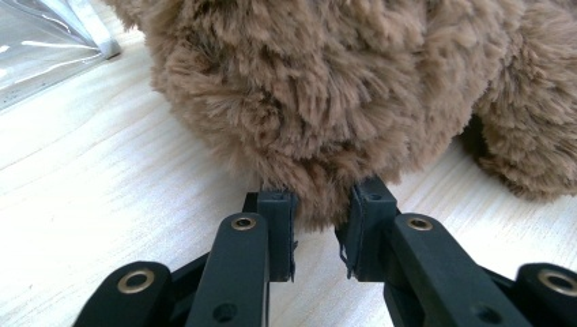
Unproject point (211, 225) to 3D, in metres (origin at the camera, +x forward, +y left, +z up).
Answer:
(0.136, 0.036, -0.028)

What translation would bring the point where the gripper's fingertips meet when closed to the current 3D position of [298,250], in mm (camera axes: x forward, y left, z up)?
(22, 5, -32)

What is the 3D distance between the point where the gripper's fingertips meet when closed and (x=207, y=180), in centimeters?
6.0

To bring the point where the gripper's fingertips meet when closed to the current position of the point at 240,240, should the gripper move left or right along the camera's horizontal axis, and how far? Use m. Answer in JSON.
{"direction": "left", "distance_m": 0.020}

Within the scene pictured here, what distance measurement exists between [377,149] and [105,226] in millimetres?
121

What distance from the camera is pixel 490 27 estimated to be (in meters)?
0.077

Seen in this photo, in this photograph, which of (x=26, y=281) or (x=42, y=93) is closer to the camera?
(x=26, y=281)

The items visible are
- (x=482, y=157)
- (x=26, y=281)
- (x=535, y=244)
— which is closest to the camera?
(x=26, y=281)

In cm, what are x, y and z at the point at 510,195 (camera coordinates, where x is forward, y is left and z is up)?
(16.5, -12.5, -1.8)

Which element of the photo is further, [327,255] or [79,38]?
[79,38]

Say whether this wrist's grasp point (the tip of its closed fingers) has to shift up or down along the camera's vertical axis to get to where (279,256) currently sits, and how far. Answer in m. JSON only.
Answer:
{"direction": "down", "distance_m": 0.018}

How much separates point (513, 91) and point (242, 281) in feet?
0.496

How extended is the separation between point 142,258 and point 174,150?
0.181 feet

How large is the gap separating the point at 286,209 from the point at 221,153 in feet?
0.082

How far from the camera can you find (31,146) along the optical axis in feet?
0.478

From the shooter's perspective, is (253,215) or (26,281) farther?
(26,281)

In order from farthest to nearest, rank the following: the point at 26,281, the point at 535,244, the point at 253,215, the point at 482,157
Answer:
the point at 482,157, the point at 535,244, the point at 26,281, the point at 253,215

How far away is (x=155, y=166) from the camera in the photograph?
148 millimetres

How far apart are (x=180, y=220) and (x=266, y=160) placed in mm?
74

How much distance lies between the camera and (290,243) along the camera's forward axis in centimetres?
8.1

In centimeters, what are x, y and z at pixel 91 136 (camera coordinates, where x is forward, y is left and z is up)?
(15.3, 10.2, 1.4)

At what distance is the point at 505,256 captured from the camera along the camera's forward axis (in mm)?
145

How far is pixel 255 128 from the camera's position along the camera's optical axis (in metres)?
0.078

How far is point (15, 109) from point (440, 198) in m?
0.231

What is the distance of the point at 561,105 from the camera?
13.2cm

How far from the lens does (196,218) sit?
0.449 feet

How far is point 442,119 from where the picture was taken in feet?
0.283
